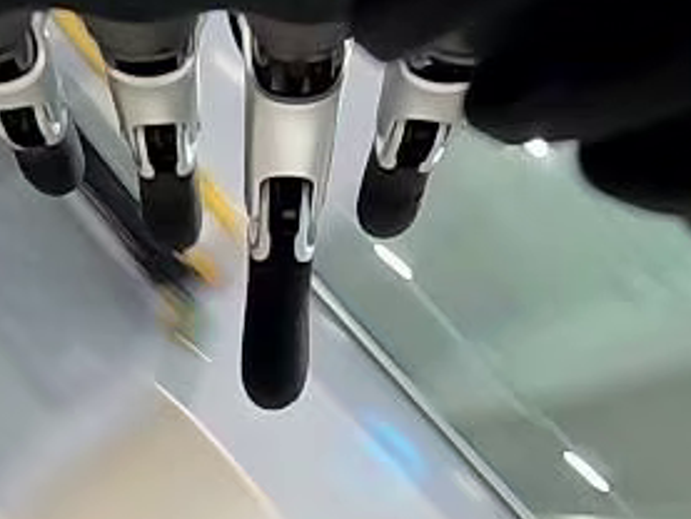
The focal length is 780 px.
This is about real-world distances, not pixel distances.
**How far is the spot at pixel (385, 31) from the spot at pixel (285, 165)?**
6.2cm

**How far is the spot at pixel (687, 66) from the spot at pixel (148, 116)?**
13.4cm

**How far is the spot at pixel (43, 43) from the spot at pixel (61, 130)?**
2.2cm

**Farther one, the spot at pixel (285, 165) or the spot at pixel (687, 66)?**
the spot at pixel (285, 165)

